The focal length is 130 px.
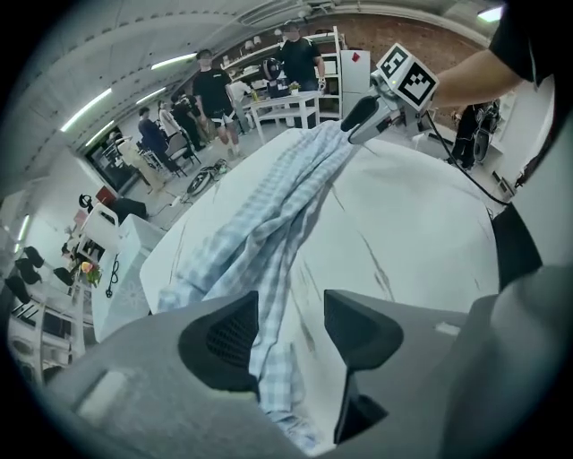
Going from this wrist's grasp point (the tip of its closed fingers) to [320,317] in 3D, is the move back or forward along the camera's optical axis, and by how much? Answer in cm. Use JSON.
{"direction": "forward", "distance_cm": 2.9}

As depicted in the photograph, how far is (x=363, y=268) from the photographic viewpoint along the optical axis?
6.39 inches

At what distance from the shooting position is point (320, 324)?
135 mm

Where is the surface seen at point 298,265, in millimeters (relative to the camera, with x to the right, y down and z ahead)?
(13, 56, 178)

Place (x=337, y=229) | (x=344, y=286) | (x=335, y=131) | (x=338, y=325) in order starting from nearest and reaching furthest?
(x=338, y=325), (x=344, y=286), (x=337, y=229), (x=335, y=131)

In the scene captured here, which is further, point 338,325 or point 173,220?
point 173,220

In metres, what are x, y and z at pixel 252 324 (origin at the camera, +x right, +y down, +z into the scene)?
(-0.030, 0.083, 0.095)

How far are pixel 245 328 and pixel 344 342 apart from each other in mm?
76

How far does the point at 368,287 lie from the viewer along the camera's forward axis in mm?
148

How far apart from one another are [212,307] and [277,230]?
13.3cm

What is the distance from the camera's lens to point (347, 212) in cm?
21.2

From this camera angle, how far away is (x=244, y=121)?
2.826 metres

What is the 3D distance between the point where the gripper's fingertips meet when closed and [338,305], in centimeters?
3.7

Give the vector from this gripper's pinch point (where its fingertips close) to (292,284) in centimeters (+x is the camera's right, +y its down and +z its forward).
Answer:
(-0.4, 2.3, 5.4)

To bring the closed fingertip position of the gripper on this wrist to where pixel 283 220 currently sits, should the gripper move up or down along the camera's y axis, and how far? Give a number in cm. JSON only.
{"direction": "up", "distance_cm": 6.0}

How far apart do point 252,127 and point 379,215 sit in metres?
3.933

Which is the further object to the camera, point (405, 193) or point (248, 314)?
point (405, 193)

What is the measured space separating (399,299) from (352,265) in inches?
3.05

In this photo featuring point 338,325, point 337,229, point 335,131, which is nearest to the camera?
point 338,325

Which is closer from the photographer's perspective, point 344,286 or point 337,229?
point 344,286

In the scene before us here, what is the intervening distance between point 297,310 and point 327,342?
5.1 centimetres

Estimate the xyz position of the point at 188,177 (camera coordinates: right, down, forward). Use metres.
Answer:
(-1.965, -0.933, 2.198)

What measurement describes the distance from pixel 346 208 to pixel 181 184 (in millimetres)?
2956

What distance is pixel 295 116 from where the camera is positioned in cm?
137.4

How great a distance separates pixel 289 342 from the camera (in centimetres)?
12.8

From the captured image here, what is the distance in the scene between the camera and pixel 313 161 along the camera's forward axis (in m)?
0.268

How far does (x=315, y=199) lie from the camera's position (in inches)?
8.87
